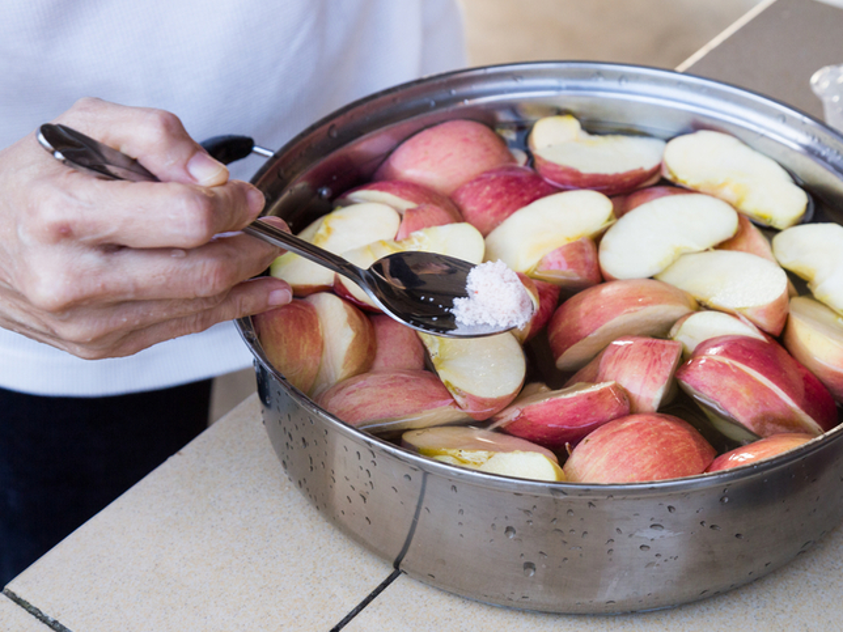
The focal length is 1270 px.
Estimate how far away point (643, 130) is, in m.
0.640
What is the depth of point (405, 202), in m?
0.579
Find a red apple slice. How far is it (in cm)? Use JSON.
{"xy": [486, 452], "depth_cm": 46.9}
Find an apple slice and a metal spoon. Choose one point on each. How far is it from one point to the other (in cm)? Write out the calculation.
Apple slice: pixel (755, 389), depth ≈ 48.9 cm
Metal spoon: pixel (382, 281), depth ≈ 50.2 cm
Difference across the image ≈ 15.1 cm
Depth difference = 50.2 - 48.9 = 1.3 cm
Total distance = sqrt(difference across the image^2 + depth difference^2) = sqrt(15.1^2 + 1.3^2) = 15.2 cm
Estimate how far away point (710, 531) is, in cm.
44.7
